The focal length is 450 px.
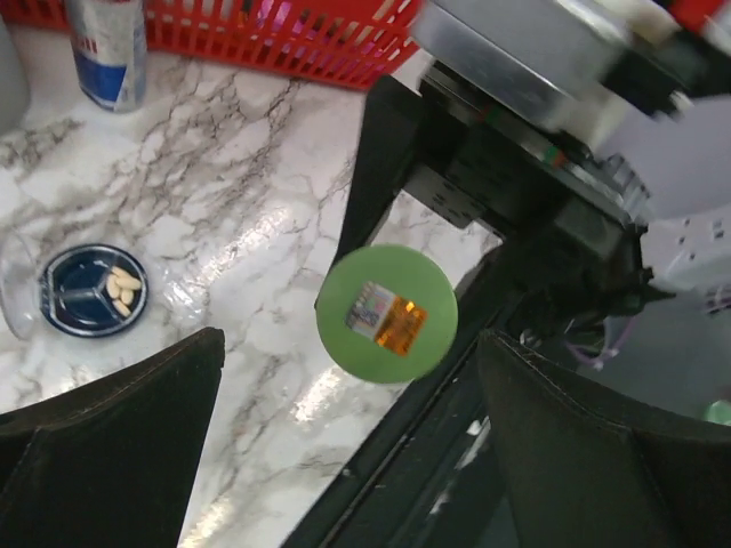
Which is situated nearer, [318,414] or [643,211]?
[318,414]

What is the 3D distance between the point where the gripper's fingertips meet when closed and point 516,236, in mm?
83

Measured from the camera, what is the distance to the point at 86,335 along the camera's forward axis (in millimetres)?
328

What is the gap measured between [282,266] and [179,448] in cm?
31.9

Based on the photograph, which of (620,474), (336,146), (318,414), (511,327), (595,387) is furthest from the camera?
(511,327)

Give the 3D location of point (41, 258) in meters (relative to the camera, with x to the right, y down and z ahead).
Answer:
(-0.252, -0.016, 0.341)

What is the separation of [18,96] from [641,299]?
1.908 feet

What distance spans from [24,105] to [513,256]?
0.401 m

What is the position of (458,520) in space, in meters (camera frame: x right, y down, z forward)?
(0.090, 0.239, 0.441)

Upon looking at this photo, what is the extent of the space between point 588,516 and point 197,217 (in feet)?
1.281

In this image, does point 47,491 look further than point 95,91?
No

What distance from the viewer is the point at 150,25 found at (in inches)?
15.07

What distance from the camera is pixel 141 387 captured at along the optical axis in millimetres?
95

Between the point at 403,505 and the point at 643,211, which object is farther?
the point at 643,211

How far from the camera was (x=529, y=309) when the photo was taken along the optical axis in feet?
1.785

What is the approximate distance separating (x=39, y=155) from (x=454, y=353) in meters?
0.426

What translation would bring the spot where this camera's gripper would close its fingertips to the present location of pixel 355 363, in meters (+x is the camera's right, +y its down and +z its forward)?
(0.002, 0.011, 0.007)

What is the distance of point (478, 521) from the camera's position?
1.477 feet

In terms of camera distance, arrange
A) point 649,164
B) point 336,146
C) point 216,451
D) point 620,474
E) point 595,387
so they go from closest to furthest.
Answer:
1. point 620,474
2. point 595,387
3. point 216,451
4. point 336,146
5. point 649,164

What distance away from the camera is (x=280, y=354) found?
406 millimetres

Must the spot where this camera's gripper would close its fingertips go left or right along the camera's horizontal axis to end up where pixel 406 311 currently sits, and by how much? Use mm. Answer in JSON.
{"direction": "right", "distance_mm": 19}

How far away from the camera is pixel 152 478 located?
0.328 feet

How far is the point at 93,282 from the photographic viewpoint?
343 mm

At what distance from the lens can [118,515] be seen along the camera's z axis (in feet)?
0.284

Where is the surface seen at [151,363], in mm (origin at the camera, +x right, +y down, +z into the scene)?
(-53, 21, 108)

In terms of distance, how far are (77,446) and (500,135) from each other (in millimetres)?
137

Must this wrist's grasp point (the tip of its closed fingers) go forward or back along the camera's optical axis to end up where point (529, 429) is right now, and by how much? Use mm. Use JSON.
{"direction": "back", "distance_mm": 47}
